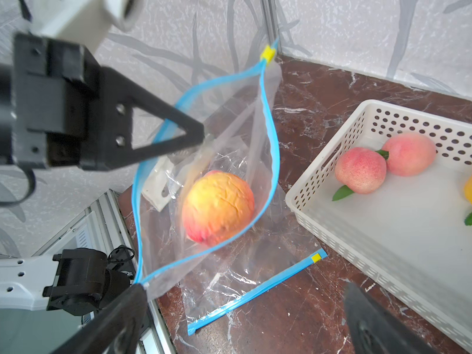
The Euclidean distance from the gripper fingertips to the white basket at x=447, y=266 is 13.9 inches.
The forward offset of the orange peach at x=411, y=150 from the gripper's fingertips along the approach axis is 9.6 inches.
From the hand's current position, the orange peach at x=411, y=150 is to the right.
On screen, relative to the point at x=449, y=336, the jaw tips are higher.
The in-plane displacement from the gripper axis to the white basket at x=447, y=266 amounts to 11.4 inches right and 5.6 inches down.
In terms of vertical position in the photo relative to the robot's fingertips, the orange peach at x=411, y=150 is further up.
